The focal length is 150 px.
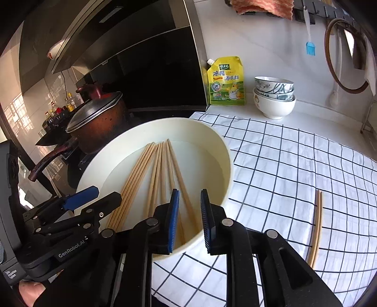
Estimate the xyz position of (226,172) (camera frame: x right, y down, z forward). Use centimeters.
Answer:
(5.5, 1.6, 20.9)

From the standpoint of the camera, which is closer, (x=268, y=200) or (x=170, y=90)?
(x=268, y=200)

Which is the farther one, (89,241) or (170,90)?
(170,90)

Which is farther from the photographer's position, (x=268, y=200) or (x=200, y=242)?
(x=268, y=200)

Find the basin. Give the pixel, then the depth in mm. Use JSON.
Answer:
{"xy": [226, 151], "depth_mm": 209}

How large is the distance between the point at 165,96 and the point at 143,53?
7.66 inches

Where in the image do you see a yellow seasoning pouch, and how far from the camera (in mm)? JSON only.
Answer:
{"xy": [226, 80], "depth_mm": 425}

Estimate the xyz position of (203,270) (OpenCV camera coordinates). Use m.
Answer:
(0.021, 0.154, 0.162)

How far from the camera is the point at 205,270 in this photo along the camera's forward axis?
6.38 inches

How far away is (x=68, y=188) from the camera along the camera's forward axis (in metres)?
0.357

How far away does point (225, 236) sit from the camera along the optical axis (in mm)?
70

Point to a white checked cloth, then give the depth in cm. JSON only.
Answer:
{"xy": [294, 160], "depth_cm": 25.3}

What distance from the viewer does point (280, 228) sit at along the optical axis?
175mm

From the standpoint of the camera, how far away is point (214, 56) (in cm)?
39.5

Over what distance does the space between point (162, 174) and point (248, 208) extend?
16.6 centimetres

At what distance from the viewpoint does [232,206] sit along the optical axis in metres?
0.226

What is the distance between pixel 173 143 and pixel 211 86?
276 mm

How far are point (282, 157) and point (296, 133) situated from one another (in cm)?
9.5

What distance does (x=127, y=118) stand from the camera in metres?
0.355

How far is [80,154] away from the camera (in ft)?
1.205
